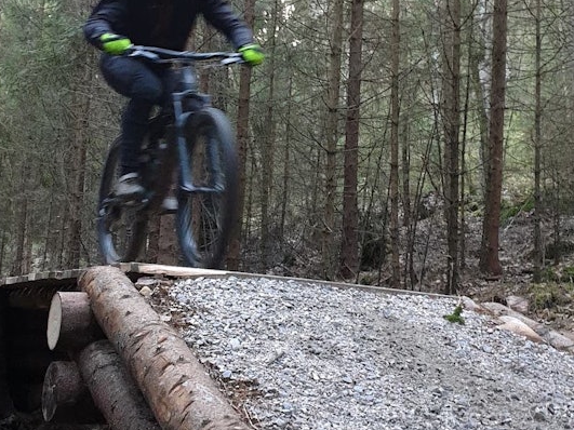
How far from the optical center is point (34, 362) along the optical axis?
6619mm

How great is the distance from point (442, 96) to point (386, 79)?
1.54 metres

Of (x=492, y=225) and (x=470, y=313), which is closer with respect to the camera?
(x=470, y=313)

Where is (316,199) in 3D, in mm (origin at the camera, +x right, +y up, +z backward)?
(593, 323, -15047)

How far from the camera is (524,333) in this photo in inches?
221

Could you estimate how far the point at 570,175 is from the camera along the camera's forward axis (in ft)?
46.4

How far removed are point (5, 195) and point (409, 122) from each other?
42.0 feet

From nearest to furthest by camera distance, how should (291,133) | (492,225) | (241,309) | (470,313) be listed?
(241,309) < (470,313) < (492,225) < (291,133)

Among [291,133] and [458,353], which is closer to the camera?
[458,353]

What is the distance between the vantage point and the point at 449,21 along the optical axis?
11226 mm

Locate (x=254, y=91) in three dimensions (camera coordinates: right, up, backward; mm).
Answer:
(-678, 2607, -15628)

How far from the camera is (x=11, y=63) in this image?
1730cm

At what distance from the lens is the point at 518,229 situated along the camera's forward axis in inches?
585

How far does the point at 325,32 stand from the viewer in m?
13.9

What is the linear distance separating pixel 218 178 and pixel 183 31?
134 centimetres

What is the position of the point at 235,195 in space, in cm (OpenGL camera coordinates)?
(-35, 14, -501)

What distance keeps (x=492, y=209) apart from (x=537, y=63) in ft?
7.88

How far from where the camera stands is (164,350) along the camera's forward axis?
3852mm

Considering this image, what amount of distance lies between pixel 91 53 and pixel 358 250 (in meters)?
6.60

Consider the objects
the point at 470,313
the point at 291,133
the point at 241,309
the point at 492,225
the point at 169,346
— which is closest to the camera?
the point at 169,346

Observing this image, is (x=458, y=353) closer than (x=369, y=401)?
No

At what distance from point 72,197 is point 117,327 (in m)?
10.7

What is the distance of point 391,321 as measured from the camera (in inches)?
204
